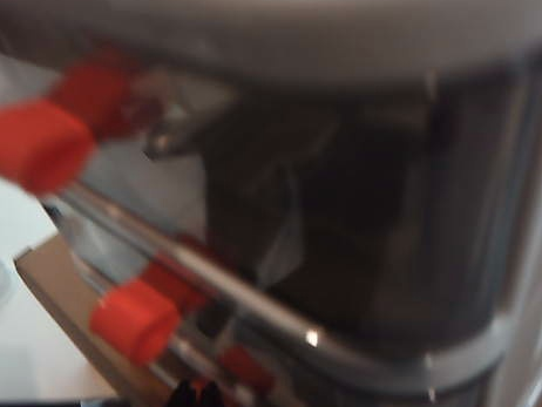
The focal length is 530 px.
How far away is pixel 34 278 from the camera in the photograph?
0.237 metres

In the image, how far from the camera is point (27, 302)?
0.347m

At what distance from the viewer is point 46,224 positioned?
40.2 cm

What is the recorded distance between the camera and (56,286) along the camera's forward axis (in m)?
0.231

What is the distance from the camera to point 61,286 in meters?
0.231

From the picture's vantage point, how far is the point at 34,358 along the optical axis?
0.313 metres

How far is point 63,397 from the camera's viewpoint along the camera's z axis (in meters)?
0.292

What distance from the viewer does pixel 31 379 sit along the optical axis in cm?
30.3
